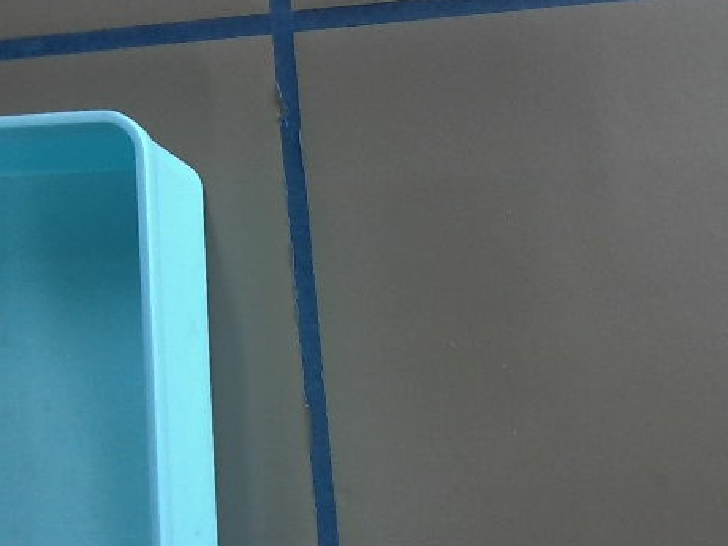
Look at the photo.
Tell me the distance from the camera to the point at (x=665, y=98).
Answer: That's 0.345 metres.
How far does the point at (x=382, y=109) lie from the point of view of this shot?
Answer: The point at (x=382, y=109) sits about 0.354 metres away.
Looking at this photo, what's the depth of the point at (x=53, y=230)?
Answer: I'd say 0.362 metres.
